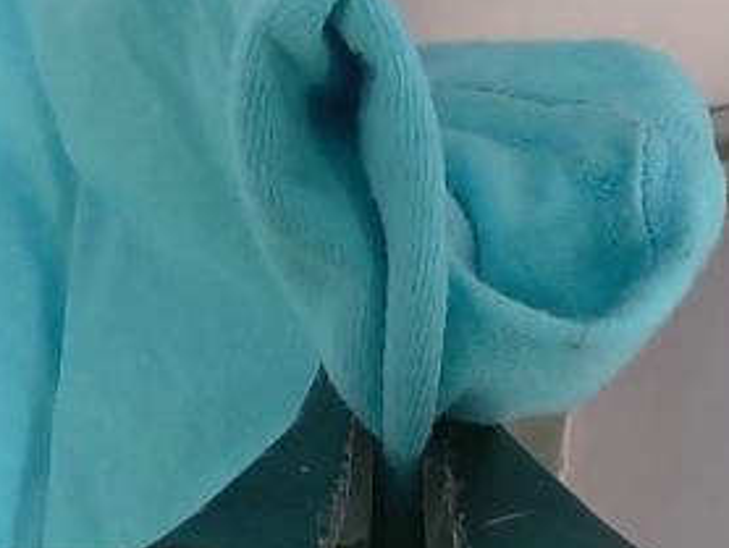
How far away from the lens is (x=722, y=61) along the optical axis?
0.974ft

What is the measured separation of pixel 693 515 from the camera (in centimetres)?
33.8

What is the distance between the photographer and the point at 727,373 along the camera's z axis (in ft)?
1.120

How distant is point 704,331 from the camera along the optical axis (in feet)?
1.166

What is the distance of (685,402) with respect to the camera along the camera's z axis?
1.160 feet
